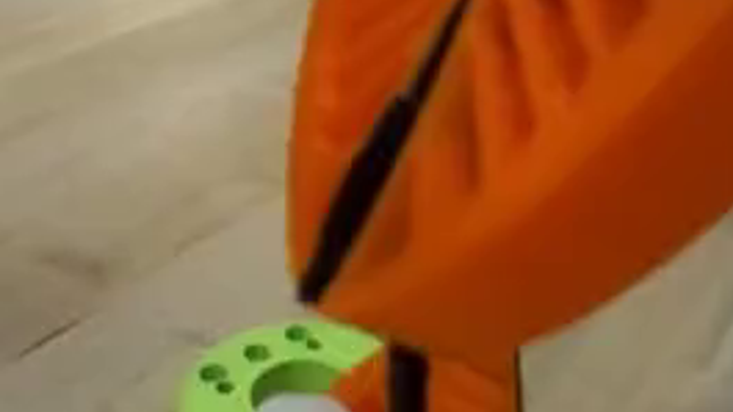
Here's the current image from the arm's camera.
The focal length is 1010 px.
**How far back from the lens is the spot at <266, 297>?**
~45.7 centimeters

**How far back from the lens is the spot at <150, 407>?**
~39.5 centimeters

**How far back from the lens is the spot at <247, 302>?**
~45.2 centimeters

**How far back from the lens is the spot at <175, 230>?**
~49.3 centimeters

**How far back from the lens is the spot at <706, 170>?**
~11.1 centimeters

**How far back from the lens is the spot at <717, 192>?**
~11.4 centimeters

